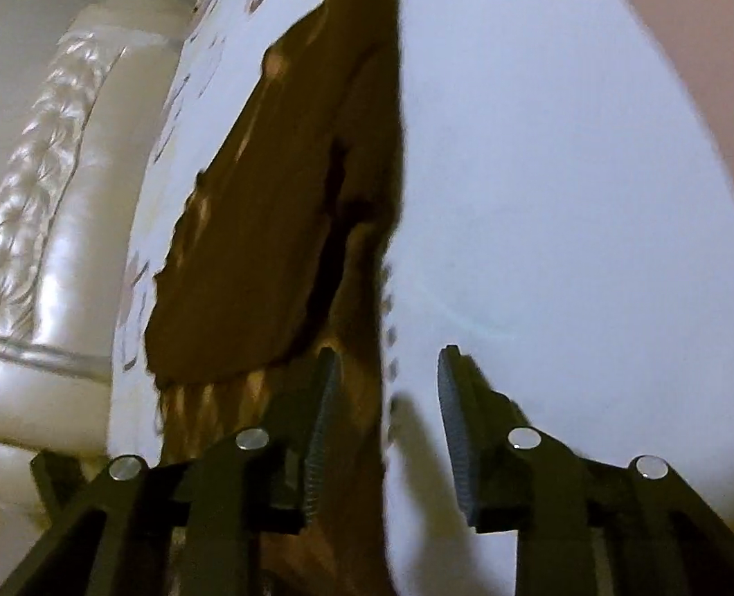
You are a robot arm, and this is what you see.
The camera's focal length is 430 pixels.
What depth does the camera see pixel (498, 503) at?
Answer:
6.8 cm
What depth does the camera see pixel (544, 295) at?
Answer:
10.3 cm
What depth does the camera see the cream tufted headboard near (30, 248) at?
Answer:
99.4 cm
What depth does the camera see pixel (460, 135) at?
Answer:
13.8 cm
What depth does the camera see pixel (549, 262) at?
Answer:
10.3 cm
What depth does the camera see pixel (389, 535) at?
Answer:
13.0 cm
